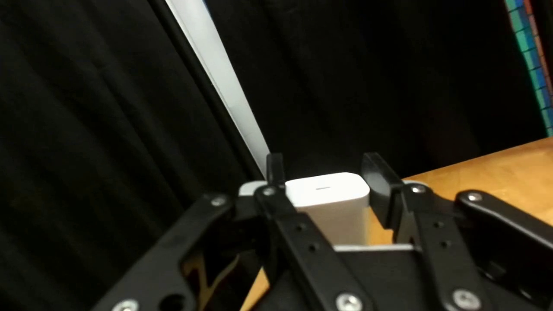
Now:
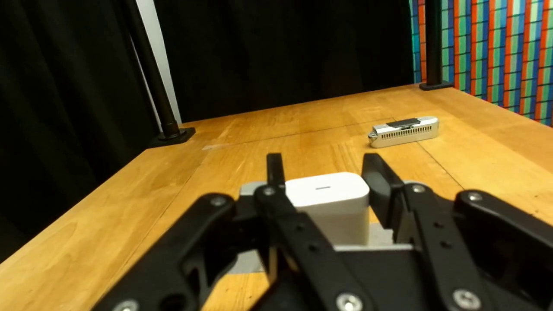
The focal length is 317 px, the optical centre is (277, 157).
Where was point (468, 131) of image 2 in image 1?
out of view
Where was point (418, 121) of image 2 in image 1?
out of view
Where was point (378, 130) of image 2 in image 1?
hidden
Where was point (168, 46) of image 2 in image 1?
[270, 145]
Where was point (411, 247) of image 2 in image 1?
on the gripper
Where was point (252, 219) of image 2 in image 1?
on the gripper
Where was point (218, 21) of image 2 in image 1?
[311, 116]
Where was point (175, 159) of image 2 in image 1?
hidden
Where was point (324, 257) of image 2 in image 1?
on the gripper
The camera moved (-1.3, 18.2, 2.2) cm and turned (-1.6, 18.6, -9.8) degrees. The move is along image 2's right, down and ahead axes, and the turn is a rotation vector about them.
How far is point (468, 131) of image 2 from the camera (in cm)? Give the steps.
Same point in image 1: out of view, so can't triangulate
Depth ≈ 42.2 cm
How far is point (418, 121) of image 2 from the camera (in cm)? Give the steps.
Same point in image 1: out of view, so can't triangulate
Depth ≈ 41.6 cm
